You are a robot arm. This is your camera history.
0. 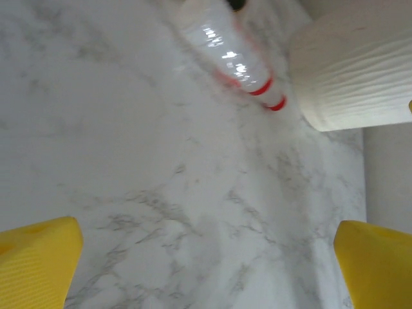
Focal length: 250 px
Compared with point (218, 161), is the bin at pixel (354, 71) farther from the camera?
Yes
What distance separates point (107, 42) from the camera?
Roughly 9.0 in.
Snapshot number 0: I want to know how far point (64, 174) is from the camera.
The depth is 7.6 in.
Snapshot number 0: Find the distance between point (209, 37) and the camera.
10.5 in from the camera.
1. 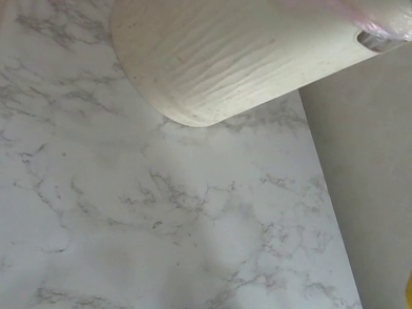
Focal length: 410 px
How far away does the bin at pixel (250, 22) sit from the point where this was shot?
15.0 in or so.
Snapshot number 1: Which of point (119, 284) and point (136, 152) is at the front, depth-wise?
Point (119, 284) is the nearer one.
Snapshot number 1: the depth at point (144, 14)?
It's about 17.7 in away.
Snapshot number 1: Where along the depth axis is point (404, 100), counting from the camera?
29.0 in or so.
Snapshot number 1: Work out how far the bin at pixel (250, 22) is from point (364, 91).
It comes to 18.9 in.
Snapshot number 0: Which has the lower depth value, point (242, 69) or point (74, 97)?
Point (74, 97) is closest.
